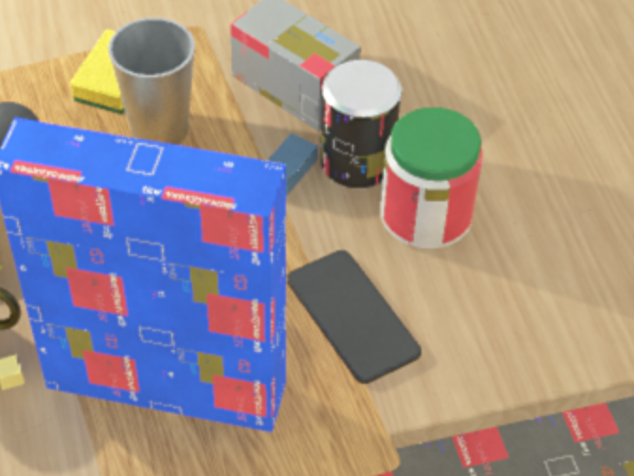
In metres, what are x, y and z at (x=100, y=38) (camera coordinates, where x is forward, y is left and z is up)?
(1.468, 0.227, 0.209)

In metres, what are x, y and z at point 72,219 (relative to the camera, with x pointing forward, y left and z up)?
(1.023, 0.180, 0.014)

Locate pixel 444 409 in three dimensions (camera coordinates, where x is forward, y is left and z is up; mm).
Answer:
(1218, -113, -151)

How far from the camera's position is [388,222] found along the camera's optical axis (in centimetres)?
132.9

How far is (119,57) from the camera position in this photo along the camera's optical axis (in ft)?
4.46

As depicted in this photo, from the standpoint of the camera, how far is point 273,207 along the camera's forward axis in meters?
0.98

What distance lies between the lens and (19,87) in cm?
145.8

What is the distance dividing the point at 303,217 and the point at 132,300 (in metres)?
0.30

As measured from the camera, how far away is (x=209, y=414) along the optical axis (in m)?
1.20

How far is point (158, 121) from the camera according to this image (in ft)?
4.48

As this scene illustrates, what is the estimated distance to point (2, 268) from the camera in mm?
1307

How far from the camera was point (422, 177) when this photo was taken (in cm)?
125.5

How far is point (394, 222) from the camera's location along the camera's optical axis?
1319 mm
